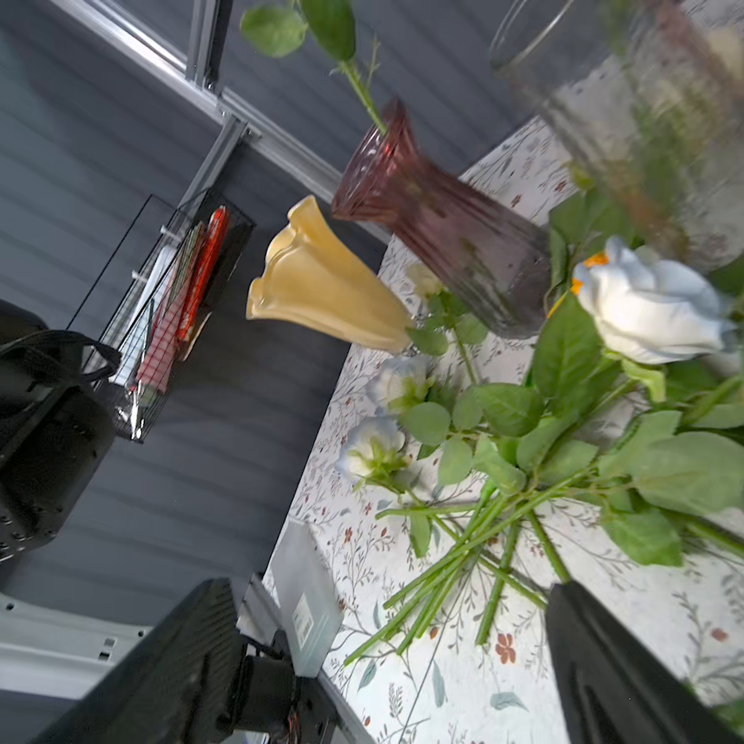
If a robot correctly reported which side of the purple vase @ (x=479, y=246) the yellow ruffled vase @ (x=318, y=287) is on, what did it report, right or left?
left
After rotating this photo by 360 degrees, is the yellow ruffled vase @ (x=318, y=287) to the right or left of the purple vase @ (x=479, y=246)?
left
